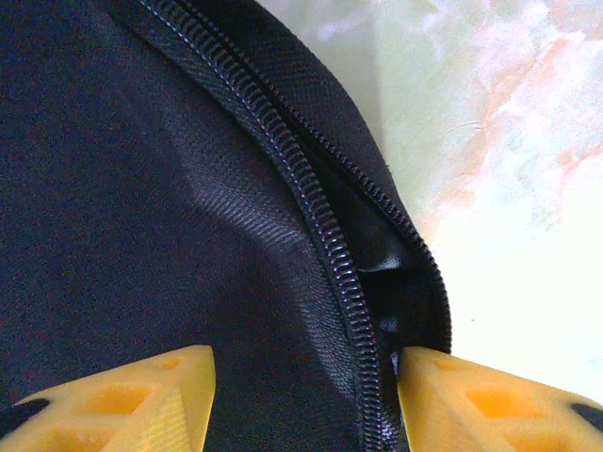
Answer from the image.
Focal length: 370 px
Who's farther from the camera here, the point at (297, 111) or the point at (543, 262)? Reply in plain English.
The point at (543, 262) sits farther back.

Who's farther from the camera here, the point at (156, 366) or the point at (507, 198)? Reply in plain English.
The point at (507, 198) sits farther back.

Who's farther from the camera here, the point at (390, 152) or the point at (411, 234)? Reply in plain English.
The point at (390, 152) sits farther back.

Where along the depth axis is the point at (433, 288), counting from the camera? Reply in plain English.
Its depth is about 9.8 cm.

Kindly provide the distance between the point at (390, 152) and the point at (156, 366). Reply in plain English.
Around 10.4 cm, point to point.

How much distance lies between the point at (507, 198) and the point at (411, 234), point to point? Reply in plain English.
It comes to 5.7 cm.

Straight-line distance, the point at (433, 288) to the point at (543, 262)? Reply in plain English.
approx 6.2 cm

